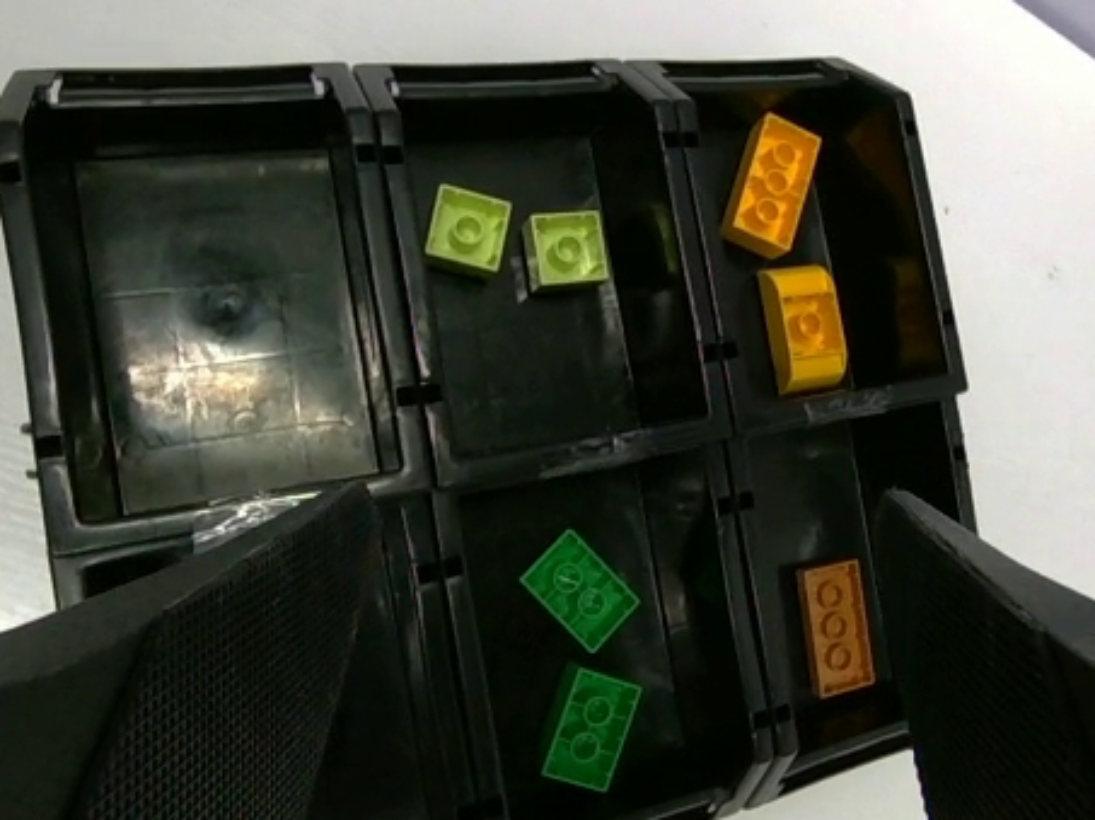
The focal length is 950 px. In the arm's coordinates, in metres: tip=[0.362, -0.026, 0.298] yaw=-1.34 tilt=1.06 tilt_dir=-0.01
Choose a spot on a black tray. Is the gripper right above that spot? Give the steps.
Black tray: at (402, 383)
Going straight down, the gripper lands at: (429, 504)
Offset right in the image ≈ -0.012 m
Offset up in the image ≈ 0.042 m
Image right, in the arm's axes = (cos(yaw), sin(yaw)) = (cos(-1.34), sin(-1.34)) = (0.229, -0.973)
Image up, in the arm's axes = (-sin(yaw), cos(yaw)) = (0.973, 0.229)
Move = offset right · image right + offset up · image up = -0.012 · (0.229, -0.973) + 0.042 · (0.973, 0.229) = (0.038, 0.021) m
Target = tip + move = (0.362, -0.026) + (0.038, 0.021) = (0.400, -0.005) m
Length of the move = √(0.038² + 0.021²) = 0.043 m
Lined up (within 0.02 m)? 0.043 ≥ 0.02, so no
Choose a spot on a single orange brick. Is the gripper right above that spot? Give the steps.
Single orange brick: at (835, 627)
Going straight down, the gripper lands at: (429, 504)
Offset right in the image ≈ 0.212 m
Offset up in the image ≈ -0.059 m
Image right, in the arm's axes = (cos(yaw), sin(yaw)) = (cos(-1.34), sin(-1.34)) = (0.229, -0.973)
Image up, in the arm's axes = (-sin(yaw), cos(yaw)) = (0.973, 0.229)
Move = offset right · image right + offset up · image up = 0.212 · (0.229, -0.973) + (-0.059) · (0.973, 0.229) = (-0.009, -0.220) m
Target = tip + move = (0.362, -0.026) + (-0.009, -0.220) = (0.353, -0.246) m
Length of the move = √((-0.009)² + (-0.220)²) = 0.220 m
Lined up (within 0.02 m)? 0.220 ≥ 0.02, so no
